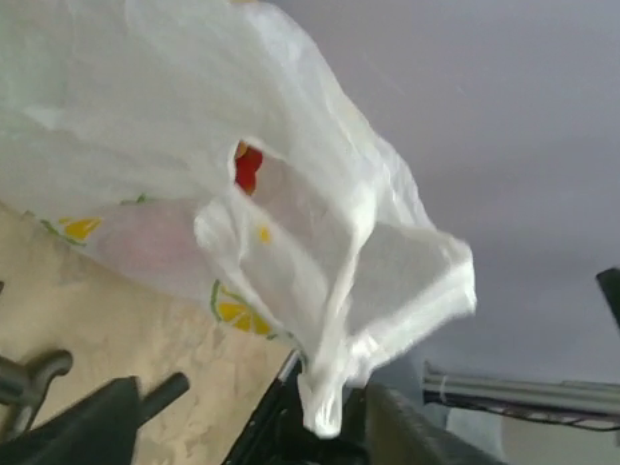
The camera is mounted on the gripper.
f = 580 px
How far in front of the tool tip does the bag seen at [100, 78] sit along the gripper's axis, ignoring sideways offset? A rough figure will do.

0.18 meters.

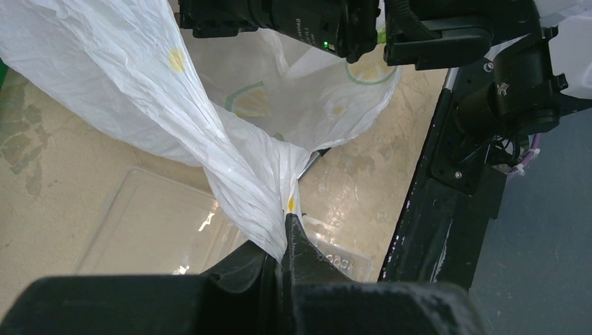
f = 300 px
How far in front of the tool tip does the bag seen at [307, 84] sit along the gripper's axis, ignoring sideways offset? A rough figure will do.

0.22 meters.

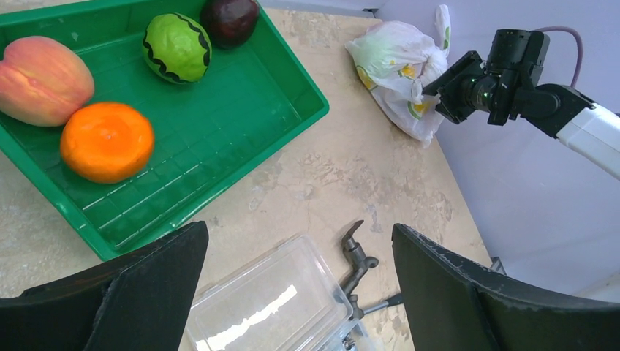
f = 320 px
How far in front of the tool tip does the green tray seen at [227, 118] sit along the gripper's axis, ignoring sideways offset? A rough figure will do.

0.29 meters.

